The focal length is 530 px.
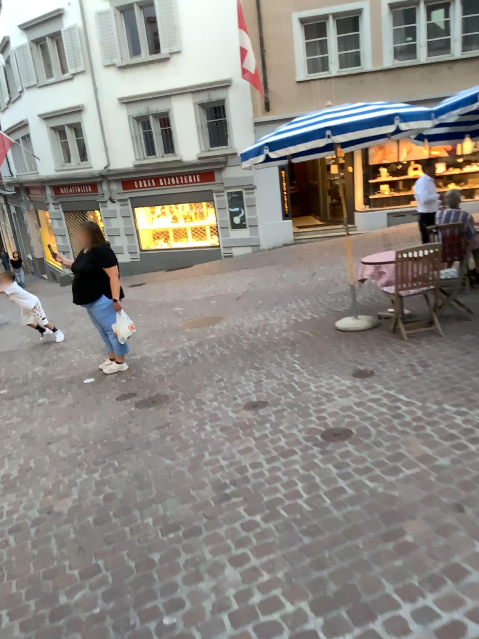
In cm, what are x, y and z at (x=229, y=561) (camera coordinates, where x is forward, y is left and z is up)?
(233, 5, -105)

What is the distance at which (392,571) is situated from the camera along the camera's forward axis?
2.09 m

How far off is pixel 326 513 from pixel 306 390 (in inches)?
69.6

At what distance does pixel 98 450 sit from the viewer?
381 centimetres

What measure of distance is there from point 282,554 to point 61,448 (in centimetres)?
226

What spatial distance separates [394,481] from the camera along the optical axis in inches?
107

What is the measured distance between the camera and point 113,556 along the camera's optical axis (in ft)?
8.30

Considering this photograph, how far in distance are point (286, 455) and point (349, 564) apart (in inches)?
42.1

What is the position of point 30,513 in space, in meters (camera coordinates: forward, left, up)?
(3.10, 1.21, -1.13)

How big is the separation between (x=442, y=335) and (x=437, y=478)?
8.42ft

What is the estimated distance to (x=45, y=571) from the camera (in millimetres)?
2513

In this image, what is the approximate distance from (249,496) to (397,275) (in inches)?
113

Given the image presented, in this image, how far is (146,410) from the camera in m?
4.49

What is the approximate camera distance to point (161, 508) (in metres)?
2.88

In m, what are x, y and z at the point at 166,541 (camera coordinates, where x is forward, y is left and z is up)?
(2.57, 0.35, -1.06)

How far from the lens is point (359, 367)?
455cm

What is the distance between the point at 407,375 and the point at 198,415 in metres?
1.66

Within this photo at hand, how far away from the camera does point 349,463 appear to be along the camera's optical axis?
9.81 ft
